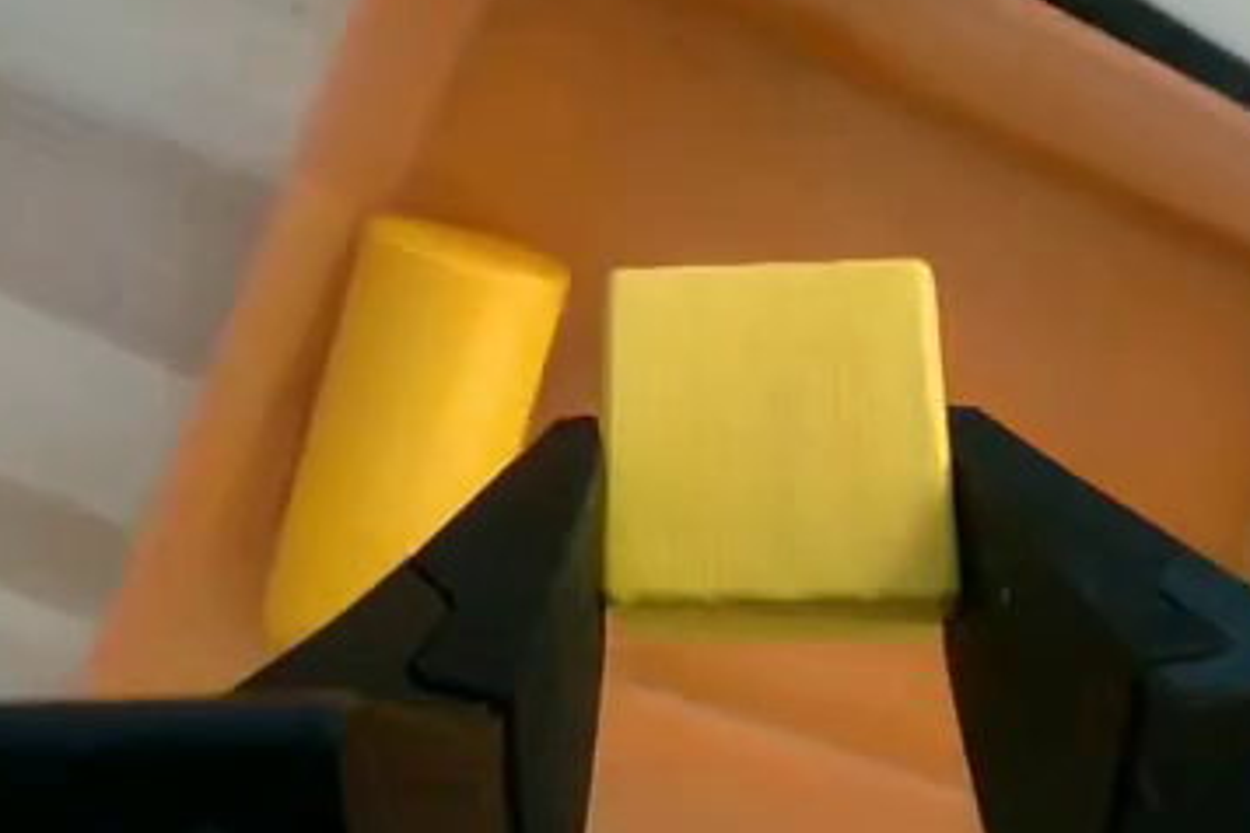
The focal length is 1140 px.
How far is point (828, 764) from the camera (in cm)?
21.3
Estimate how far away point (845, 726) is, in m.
0.212
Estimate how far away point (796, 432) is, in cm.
9.6
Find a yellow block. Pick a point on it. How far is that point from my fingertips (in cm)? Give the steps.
Where the fingertips would meet: at (759, 465), depth: about 10.9 cm
Yellow block: at (779, 477), depth: about 9.4 cm
Ahead = object depth - fingertip depth = 9.4 - 10.9 = -1.5 cm
Right of the fingertips: about 0.0 cm
Down from the fingertips: about -0.1 cm
Total distance = sqrt(ahead^2 + right^2 + down^2) = sqrt((-1.5)^2 + 0.0^2 + (-0.1)^2) = 1.5 cm
